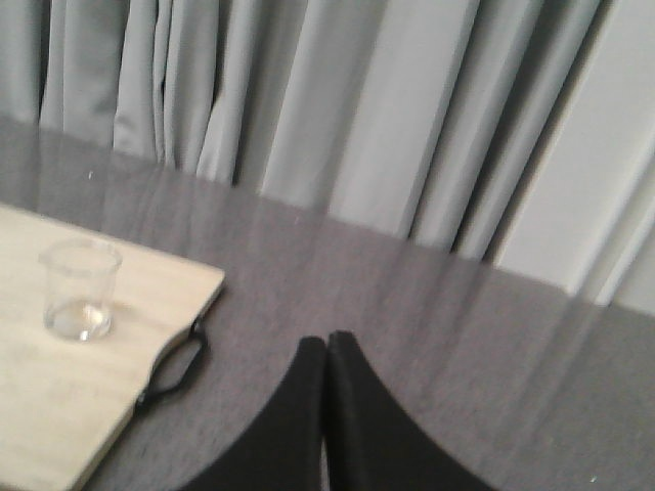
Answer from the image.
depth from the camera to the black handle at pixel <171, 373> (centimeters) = 37.9
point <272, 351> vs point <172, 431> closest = point <172, 431>
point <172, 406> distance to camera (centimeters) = 35.4
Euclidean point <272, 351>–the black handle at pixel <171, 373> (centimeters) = 9.2
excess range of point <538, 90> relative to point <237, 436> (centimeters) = 36.3
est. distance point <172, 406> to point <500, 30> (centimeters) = 62.1
